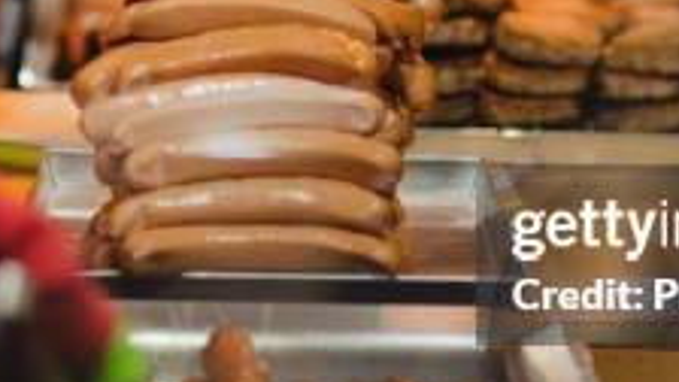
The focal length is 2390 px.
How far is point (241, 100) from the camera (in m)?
2.80
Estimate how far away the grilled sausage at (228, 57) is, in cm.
284.4
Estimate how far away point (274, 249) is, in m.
2.71
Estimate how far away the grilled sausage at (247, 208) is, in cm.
273.2
